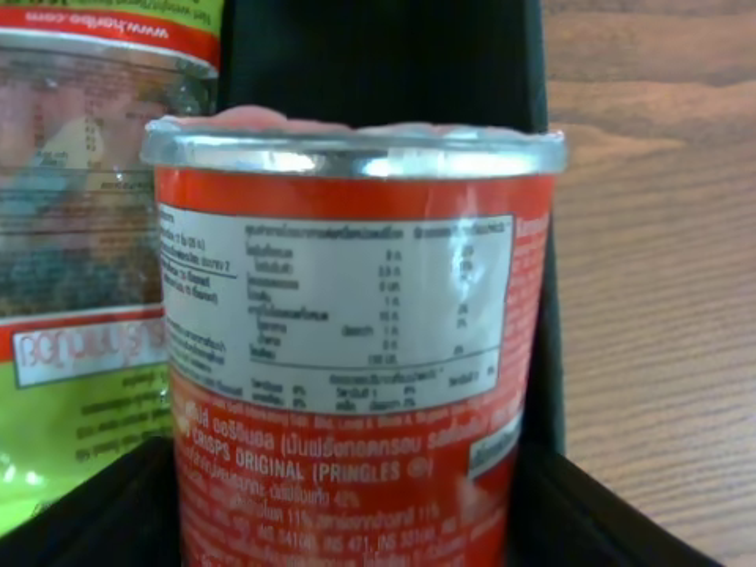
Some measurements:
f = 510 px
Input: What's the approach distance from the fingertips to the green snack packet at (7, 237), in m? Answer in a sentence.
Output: Only counting the approach direction, the green snack packet at (7, 237) is forward of the fingertip plane by 0.035m.
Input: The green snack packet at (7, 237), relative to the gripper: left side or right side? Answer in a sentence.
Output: The side of the gripper that the green snack packet at (7, 237) is on is the left.
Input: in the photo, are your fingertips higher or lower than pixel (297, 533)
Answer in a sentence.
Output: In the photo, the fingertips appear higher than pixel (297, 533).
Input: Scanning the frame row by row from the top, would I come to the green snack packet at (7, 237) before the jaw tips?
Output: Yes.
